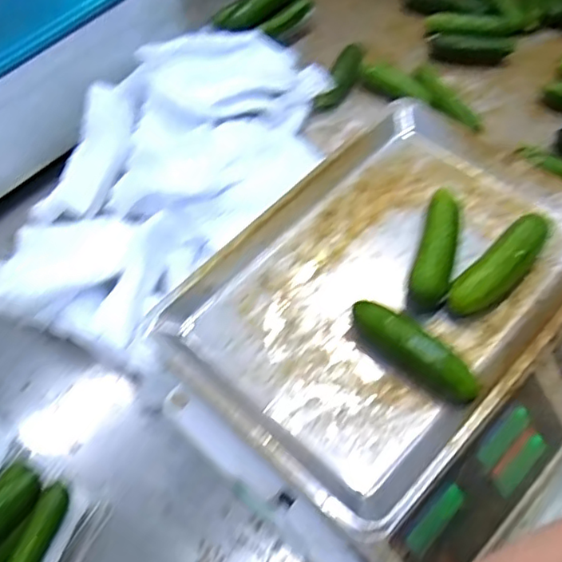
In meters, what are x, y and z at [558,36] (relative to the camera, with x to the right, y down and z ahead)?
(0.421, -0.371, 0.911)

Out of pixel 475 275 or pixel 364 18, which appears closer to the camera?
pixel 475 275

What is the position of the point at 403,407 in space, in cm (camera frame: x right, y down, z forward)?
(9.0, 9.3, 42.8)

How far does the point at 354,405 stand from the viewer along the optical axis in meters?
0.431

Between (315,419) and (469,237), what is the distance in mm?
211

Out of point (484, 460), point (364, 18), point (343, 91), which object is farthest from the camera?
point (364, 18)

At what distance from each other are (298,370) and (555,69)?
0.695m

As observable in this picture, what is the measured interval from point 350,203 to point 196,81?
345 millimetres

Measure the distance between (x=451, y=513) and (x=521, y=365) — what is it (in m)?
0.122

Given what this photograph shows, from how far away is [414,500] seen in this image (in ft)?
1.257

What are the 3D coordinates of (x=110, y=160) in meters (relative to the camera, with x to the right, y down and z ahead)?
(-0.224, -0.159, 0.776)

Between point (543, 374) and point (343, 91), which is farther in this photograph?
point (343, 91)

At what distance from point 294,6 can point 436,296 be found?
65.2 cm

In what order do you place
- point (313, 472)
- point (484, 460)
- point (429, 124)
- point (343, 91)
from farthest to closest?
point (343, 91) > point (429, 124) > point (484, 460) > point (313, 472)

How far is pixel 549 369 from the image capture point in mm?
469

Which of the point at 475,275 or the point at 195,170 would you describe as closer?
the point at 475,275

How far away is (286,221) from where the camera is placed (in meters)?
0.525

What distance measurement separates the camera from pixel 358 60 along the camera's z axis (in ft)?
2.830

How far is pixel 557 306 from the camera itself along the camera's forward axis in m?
0.458

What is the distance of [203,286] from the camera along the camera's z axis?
49.1 centimetres

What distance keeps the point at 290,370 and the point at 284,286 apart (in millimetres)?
78

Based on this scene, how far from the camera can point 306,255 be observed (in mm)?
507

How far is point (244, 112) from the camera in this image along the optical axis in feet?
2.527
